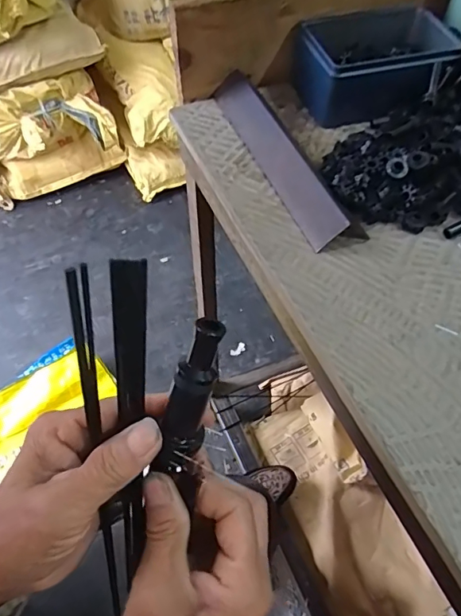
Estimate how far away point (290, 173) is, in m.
0.44
